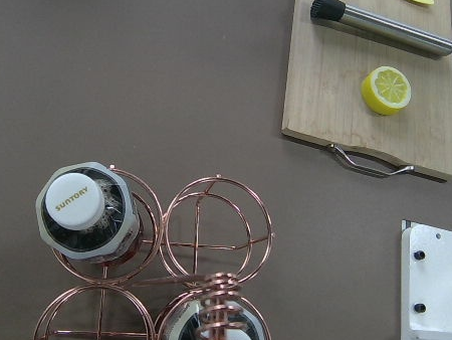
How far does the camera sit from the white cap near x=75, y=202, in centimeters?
29.2
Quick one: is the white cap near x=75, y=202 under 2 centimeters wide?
No
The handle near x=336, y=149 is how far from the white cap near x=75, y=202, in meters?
0.376
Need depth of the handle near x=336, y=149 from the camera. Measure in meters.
0.566
